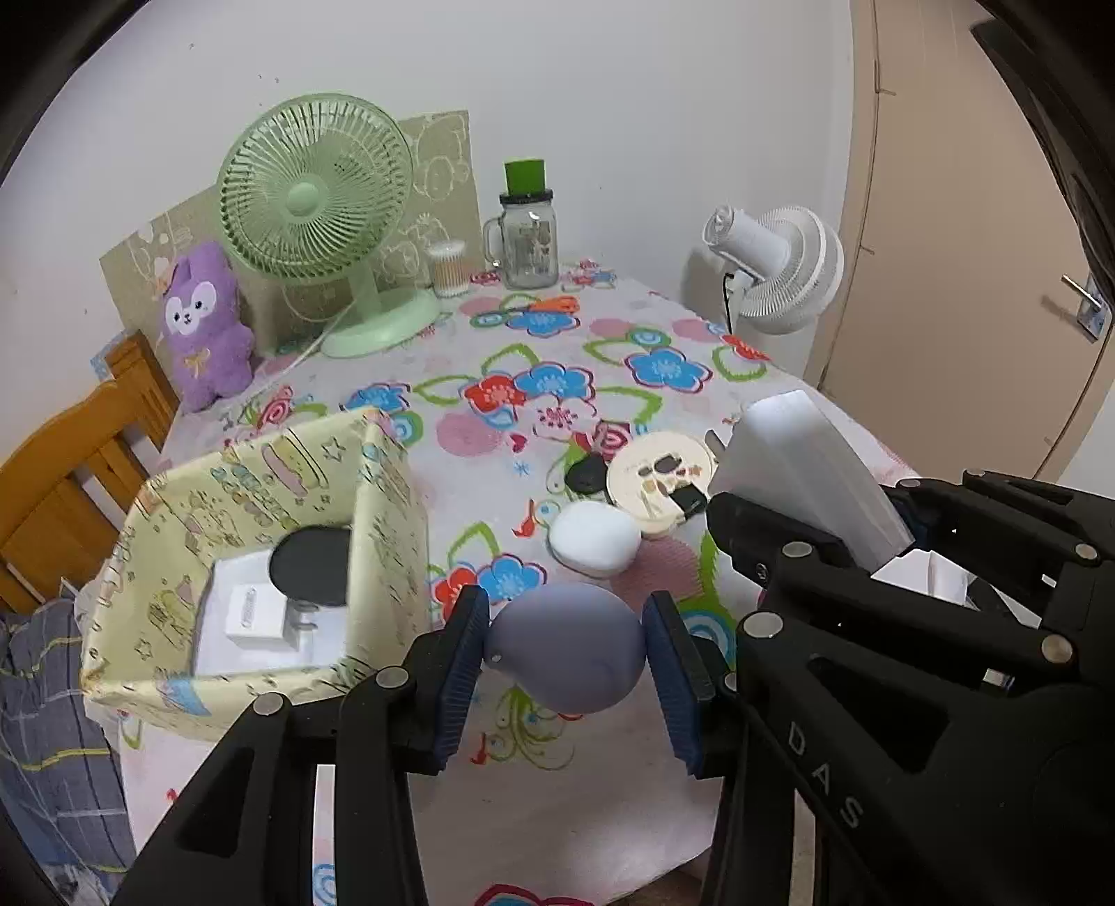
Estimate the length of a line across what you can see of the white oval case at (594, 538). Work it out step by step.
True size: about 5.4 cm
Opposite edges: (553, 521), (635, 556)
Size in the image = sqrt((635 - 553)^2 + (556 - 521)^2) = 89 px
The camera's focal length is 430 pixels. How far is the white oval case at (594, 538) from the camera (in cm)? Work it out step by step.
Depth = focal length * true size / size in the image = 430 * 5.4 / 89 = 26.1 cm
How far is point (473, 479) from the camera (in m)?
0.311
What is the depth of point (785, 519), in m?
0.100
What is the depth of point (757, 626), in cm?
6.8
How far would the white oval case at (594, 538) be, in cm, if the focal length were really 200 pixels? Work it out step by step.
Depth = focal length * true size / size in the image = 200 * 5.4 / 89 = 12.1 cm
